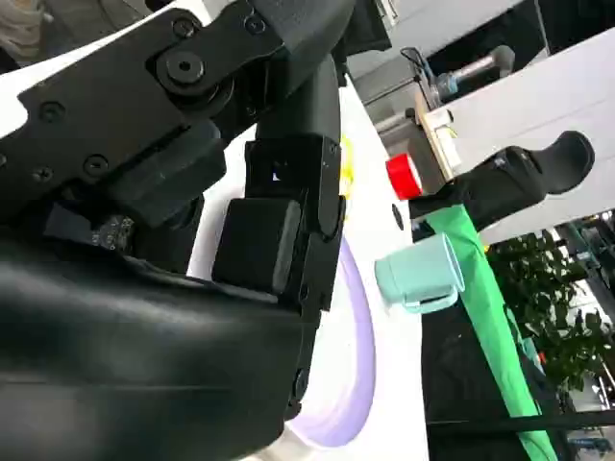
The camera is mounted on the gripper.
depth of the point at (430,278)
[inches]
18.0 in
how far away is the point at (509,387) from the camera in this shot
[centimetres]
76.6 cm
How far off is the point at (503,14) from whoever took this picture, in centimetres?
286.9 cm
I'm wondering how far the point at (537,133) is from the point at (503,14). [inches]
55.1 in
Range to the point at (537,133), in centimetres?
207.8 cm
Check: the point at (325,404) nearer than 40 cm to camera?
yes
